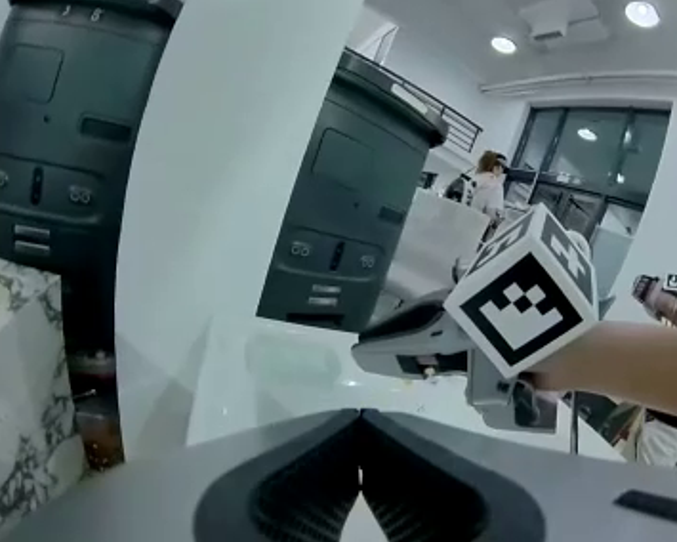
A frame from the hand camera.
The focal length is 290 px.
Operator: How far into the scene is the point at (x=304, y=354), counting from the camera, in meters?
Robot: 0.422
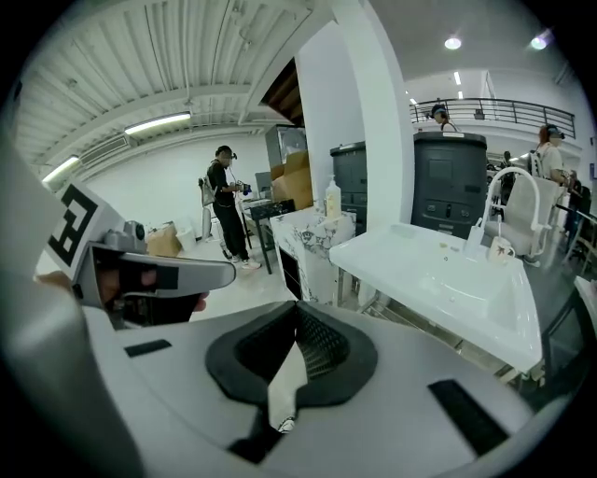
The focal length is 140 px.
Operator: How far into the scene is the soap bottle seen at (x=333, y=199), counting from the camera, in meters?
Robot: 0.931
